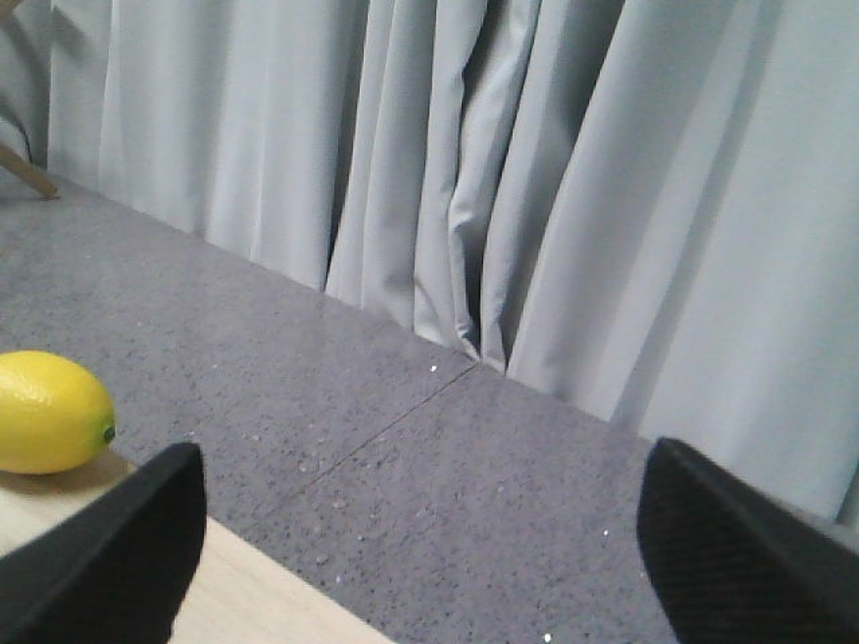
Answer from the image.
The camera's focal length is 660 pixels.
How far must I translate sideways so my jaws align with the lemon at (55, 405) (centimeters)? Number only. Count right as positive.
-19.3
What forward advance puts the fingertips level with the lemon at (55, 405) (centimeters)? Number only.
20.7
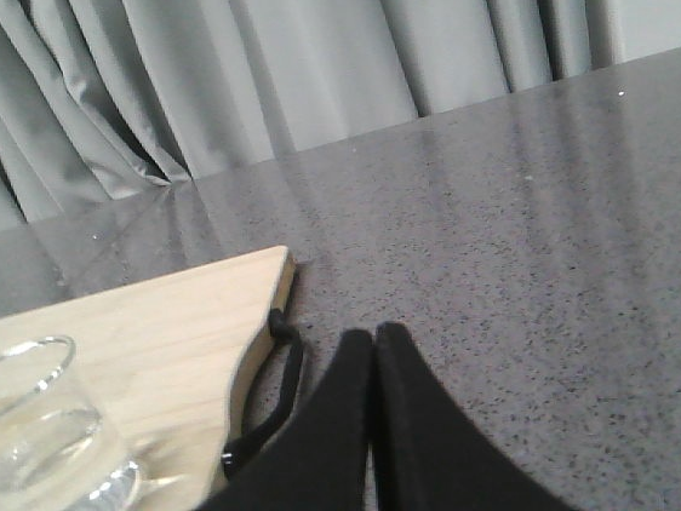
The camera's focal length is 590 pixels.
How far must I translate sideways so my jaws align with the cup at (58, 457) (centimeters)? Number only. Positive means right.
-11.1
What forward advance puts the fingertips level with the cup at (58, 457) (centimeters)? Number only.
6.7
